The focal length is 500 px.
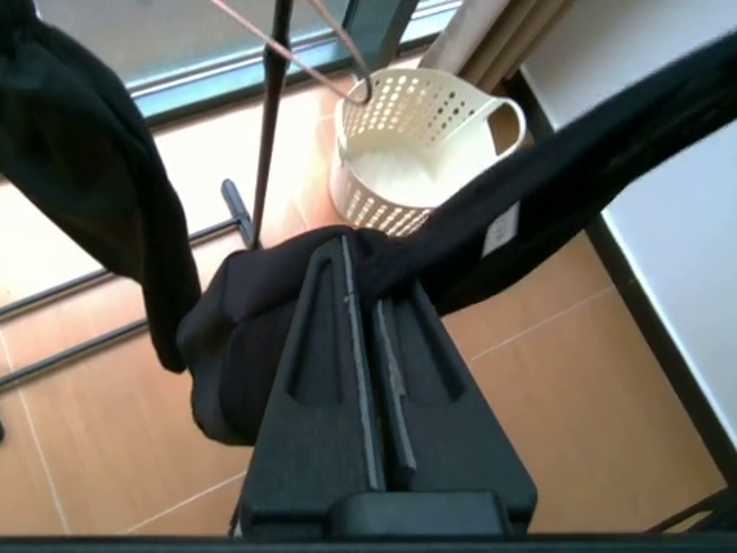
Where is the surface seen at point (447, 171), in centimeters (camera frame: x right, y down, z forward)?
(23.4, -31.8, 153.4)

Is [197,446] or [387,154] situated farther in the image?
[387,154]

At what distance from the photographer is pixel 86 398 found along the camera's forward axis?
1201mm

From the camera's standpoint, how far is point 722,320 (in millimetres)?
1416

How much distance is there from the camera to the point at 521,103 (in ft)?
5.905

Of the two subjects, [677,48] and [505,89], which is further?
[505,89]

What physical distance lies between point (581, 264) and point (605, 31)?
678mm

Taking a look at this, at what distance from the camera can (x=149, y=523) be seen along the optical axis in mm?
1171

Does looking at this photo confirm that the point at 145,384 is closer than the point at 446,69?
Yes

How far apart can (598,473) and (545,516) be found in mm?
209

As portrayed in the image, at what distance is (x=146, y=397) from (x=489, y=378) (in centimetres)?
95.1

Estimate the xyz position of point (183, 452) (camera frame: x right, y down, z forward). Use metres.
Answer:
(-0.474, 0.451, 1.233)

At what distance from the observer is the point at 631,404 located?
1.576 metres

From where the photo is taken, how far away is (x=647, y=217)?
4.962 feet

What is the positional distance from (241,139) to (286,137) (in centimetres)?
13.7

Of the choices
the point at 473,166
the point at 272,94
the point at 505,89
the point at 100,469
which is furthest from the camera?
the point at 505,89

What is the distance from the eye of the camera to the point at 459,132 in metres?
1.449

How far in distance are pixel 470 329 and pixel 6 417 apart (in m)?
1.260

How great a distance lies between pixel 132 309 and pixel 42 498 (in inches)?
19.72

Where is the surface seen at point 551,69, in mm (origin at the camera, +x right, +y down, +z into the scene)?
(582, -662, 1649)

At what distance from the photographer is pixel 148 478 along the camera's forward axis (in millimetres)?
1197

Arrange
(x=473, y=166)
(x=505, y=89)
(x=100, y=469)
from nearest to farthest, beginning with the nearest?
(x=100, y=469) < (x=473, y=166) < (x=505, y=89)

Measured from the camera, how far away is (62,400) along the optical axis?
46.67 inches
